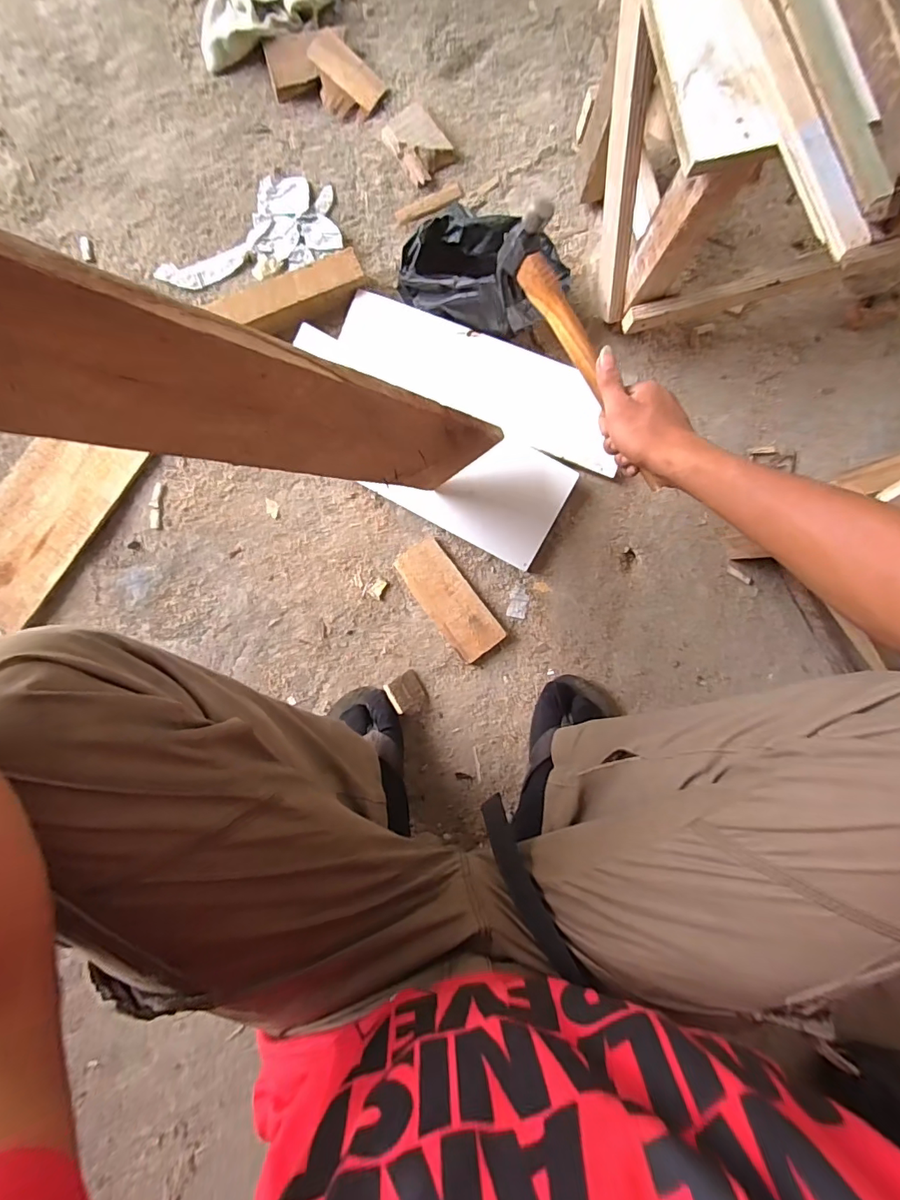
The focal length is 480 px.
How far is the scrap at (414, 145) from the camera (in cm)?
66.2
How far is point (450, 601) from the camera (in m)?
0.645
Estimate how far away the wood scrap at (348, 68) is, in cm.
65.3
